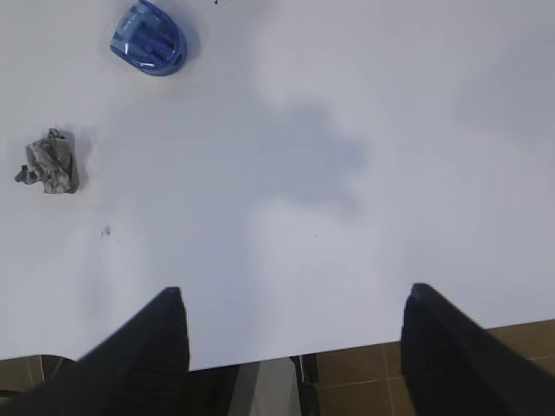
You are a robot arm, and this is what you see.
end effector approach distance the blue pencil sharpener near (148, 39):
18 centimeters
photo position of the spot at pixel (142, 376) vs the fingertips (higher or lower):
lower
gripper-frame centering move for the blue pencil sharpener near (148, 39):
left: 8 centimeters, then up: 5 centimeters
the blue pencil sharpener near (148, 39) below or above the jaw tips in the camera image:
above
